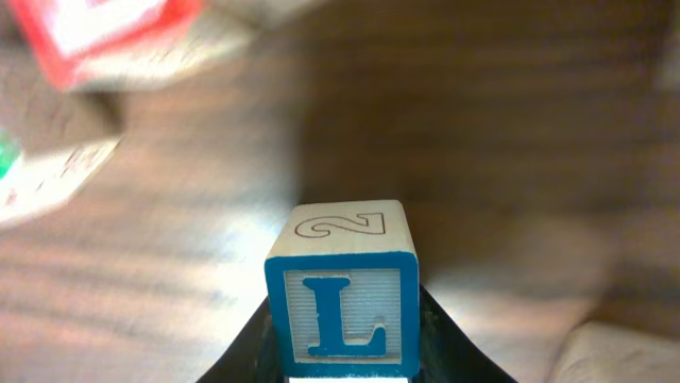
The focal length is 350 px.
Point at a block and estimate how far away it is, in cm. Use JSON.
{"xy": [341, 265], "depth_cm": 6.8}
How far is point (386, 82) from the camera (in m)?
0.085
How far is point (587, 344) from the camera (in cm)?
9.4
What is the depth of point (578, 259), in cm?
9.2
